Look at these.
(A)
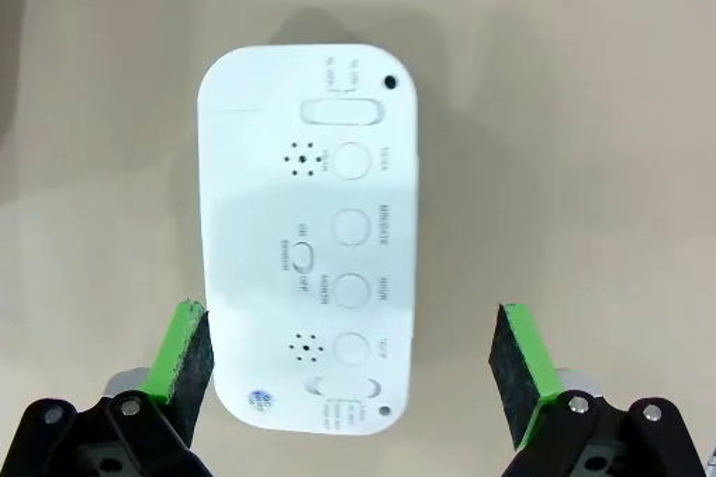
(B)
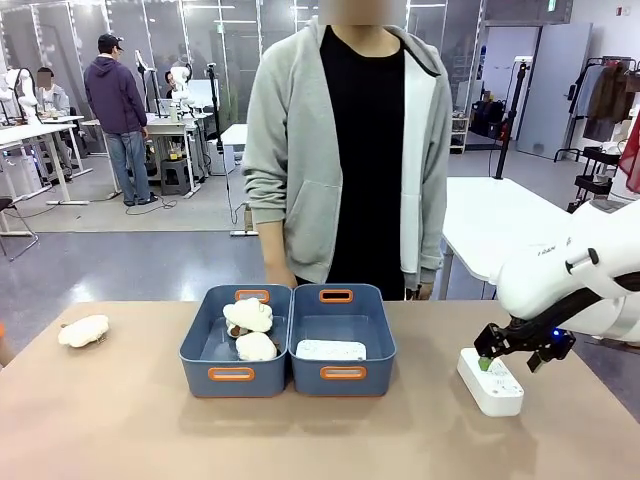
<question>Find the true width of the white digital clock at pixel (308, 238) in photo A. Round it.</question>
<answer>Roughly 7 centimetres</answer>
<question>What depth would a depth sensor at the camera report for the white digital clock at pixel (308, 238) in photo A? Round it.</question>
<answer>Roughly 16 centimetres</answer>
